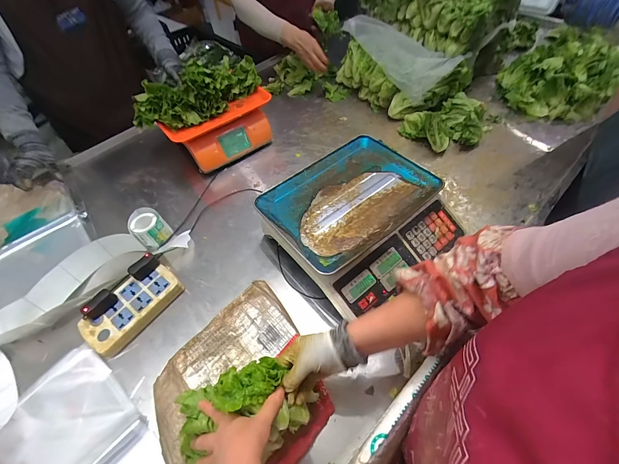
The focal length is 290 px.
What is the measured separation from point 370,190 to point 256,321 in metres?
0.349

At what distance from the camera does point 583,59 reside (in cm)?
87.2

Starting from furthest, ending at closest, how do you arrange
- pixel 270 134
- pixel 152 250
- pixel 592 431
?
pixel 270 134 → pixel 152 250 → pixel 592 431

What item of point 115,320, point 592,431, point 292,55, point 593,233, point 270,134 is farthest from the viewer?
point 292,55

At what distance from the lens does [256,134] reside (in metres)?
0.844

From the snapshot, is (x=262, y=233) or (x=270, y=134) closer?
(x=262, y=233)

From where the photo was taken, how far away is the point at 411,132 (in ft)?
2.717

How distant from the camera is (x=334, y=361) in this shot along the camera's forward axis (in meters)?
0.388

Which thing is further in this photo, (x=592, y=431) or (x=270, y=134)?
(x=270, y=134)

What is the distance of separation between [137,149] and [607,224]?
1.099 metres

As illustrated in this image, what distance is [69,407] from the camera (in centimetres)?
48.4

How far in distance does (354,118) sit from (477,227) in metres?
0.509

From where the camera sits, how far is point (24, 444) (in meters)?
0.468

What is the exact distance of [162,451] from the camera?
1.434 ft

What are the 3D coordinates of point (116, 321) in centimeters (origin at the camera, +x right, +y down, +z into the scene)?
(-36.3, 16.8, 54.7)

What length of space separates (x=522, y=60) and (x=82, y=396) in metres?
1.422

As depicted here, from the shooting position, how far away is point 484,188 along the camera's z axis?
0.710 metres

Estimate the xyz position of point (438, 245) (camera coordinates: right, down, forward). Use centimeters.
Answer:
(25.6, 2.7, 57.4)

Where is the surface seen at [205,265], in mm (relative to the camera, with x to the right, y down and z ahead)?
(-230, 74, 641)

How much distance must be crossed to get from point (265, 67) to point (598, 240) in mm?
1147

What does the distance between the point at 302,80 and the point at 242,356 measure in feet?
2.977

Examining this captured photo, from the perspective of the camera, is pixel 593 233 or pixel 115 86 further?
pixel 115 86

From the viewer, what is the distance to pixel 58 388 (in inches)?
19.48
